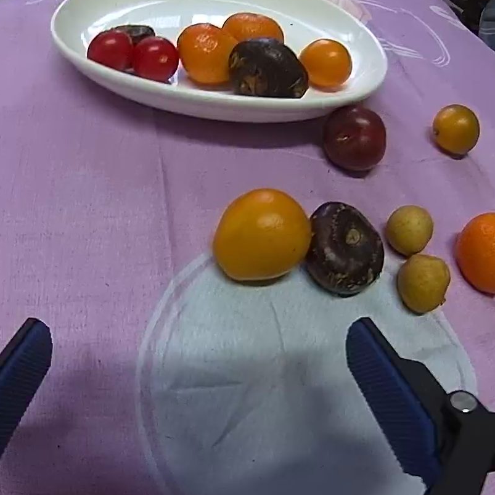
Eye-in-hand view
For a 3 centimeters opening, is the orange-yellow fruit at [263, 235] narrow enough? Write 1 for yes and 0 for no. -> 0
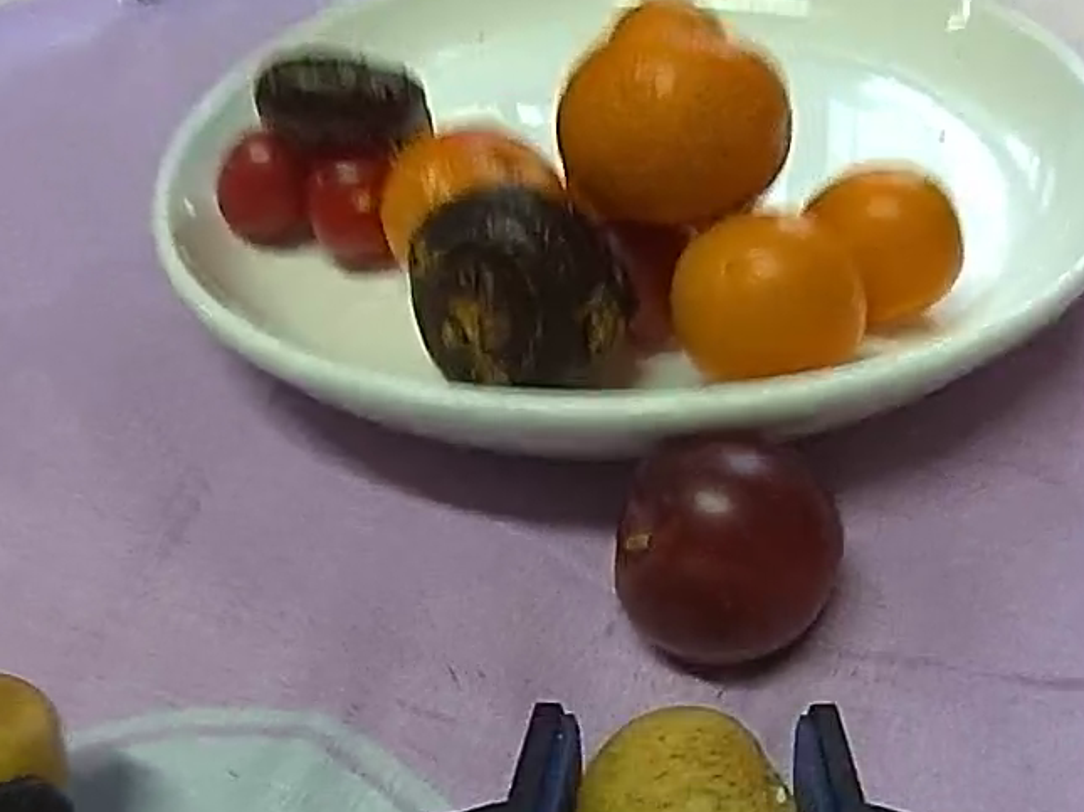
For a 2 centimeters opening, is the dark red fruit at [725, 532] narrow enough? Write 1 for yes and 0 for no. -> 0
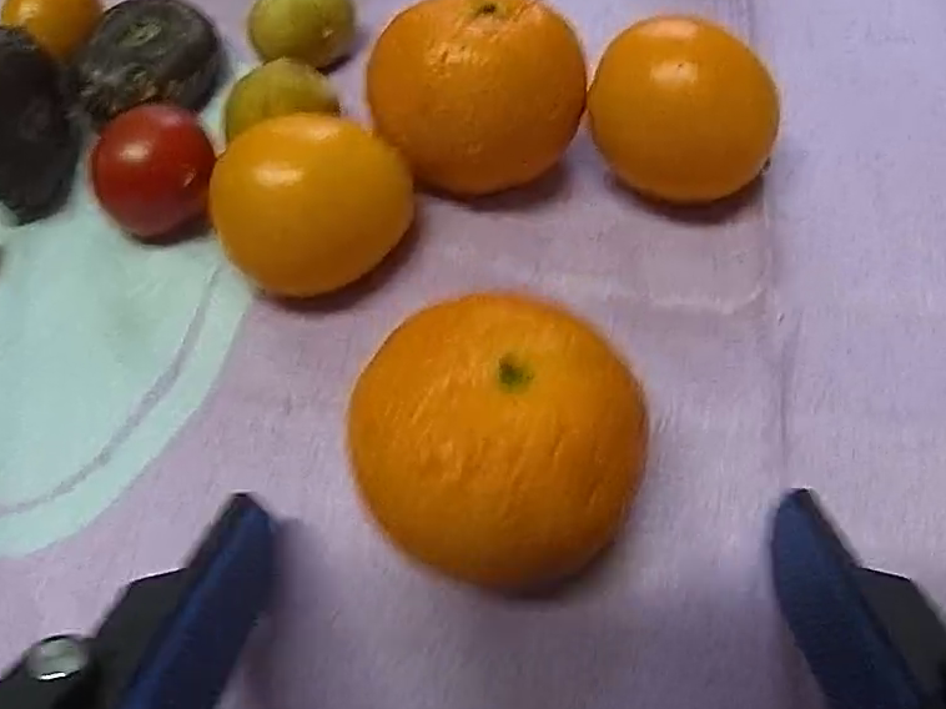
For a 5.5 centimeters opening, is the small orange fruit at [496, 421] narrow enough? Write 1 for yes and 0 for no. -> 1
